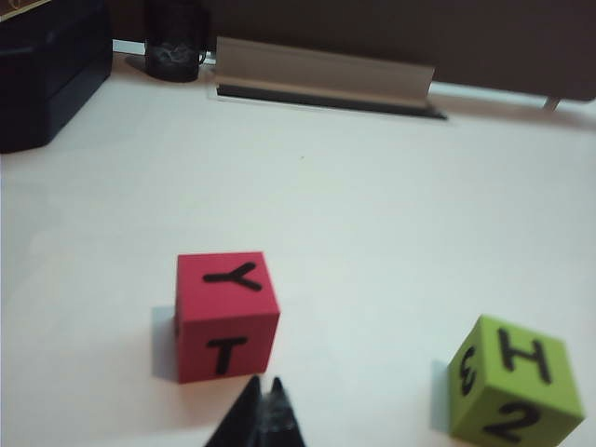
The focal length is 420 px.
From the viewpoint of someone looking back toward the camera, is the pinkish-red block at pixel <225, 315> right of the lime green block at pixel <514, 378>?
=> yes
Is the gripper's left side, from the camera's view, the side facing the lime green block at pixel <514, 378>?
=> no
